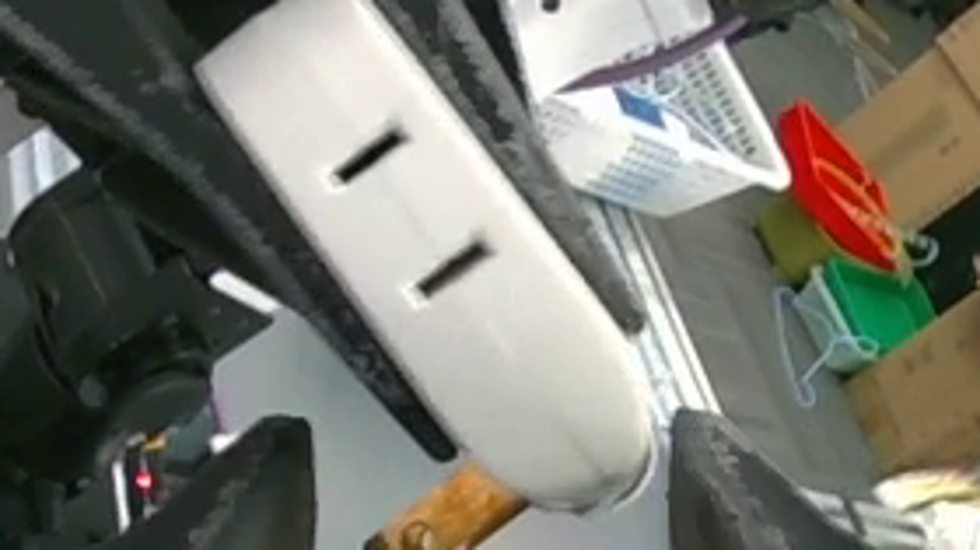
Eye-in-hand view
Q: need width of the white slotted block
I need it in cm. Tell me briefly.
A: Close to 1.7 cm.
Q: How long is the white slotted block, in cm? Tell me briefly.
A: Looks like 5.5 cm.
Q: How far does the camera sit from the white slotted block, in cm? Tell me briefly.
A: 11.9 cm, roughly.
